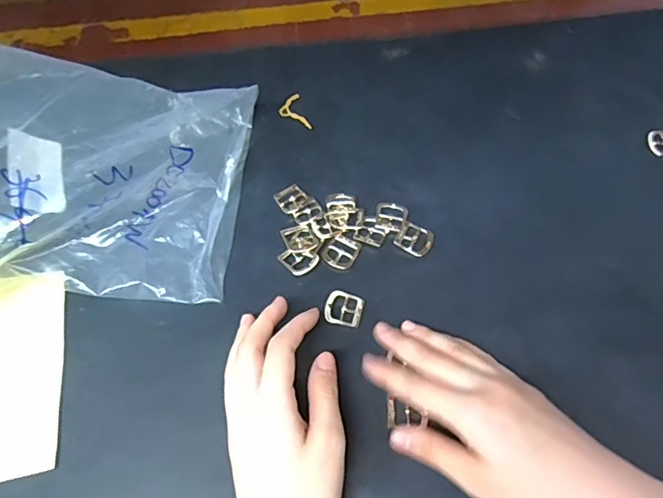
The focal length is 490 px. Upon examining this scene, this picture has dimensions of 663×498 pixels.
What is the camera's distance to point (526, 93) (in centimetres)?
46.4

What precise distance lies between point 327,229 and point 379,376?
5.13 inches

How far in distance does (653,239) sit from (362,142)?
246 millimetres

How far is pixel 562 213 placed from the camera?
39.3 centimetres

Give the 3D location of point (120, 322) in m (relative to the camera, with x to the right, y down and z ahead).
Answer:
(-0.160, 0.056, 0.372)

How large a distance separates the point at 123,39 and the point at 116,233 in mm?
1484

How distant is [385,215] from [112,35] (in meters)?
1.564

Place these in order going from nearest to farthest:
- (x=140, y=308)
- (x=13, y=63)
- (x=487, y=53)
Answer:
1. (x=13, y=63)
2. (x=140, y=308)
3. (x=487, y=53)

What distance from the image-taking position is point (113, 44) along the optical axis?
63.10 inches

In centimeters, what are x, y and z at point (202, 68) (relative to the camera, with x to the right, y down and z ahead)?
(-13.2, -18.5, 50.4)

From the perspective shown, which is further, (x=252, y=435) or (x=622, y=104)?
(x=622, y=104)

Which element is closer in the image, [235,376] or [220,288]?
[235,376]

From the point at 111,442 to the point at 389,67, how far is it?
1.311 feet

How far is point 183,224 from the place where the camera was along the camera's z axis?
39.8cm

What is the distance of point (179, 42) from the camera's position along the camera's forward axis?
1674 millimetres

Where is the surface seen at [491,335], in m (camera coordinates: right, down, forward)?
(0.114, 0.062, 0.353)

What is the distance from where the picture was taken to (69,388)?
1.152ft

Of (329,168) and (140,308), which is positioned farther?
(329,168)

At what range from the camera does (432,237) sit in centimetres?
39.2

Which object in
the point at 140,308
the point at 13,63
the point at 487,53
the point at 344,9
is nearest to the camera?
the point at 13,63

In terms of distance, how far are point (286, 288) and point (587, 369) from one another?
0.722ft

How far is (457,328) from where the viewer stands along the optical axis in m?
0.356

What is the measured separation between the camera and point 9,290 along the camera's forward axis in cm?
37.4
